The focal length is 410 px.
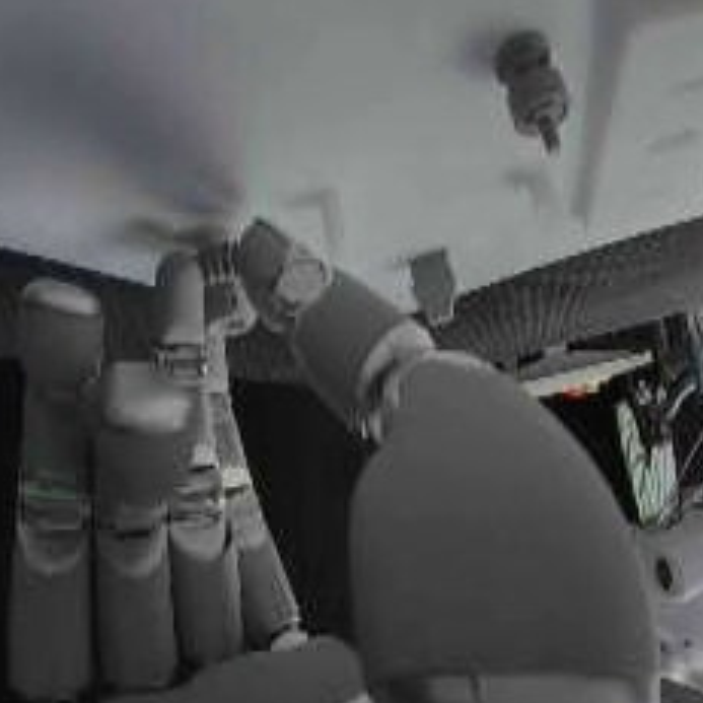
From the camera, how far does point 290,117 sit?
94 millimetres

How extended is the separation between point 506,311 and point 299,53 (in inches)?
12.12

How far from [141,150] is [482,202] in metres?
0.120

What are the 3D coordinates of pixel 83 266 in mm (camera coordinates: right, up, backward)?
(-96, 27, -128)

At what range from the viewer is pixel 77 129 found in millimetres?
75

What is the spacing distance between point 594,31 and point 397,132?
5.5 cm

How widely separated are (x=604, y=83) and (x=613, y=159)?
1.55 inches

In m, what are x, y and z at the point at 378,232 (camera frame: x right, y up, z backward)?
(0.011, 0.038, -0.162)

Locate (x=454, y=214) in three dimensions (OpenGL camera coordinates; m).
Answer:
(0.041, 0.044, -0.158)

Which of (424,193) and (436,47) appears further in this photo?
(424,193)

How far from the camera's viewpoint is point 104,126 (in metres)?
0.078

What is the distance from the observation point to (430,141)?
11.4 centimetres

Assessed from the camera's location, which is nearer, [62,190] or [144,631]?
[144,631]

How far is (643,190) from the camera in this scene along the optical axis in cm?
14.9

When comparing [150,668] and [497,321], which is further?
[497,321]

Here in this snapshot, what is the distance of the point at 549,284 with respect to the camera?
28.6 centimetres

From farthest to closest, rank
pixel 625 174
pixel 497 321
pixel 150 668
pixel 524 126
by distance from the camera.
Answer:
pixel 497 321, pixel 625 174, pixel 524 126, pixel 150 668

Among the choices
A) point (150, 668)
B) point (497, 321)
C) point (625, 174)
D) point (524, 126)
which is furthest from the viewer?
point (497, 321)

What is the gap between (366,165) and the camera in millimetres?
120

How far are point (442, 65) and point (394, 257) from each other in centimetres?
10.2

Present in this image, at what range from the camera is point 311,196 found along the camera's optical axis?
12.8 cm

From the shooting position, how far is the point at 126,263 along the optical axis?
13.4 centimetres

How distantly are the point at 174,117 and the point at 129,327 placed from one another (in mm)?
141
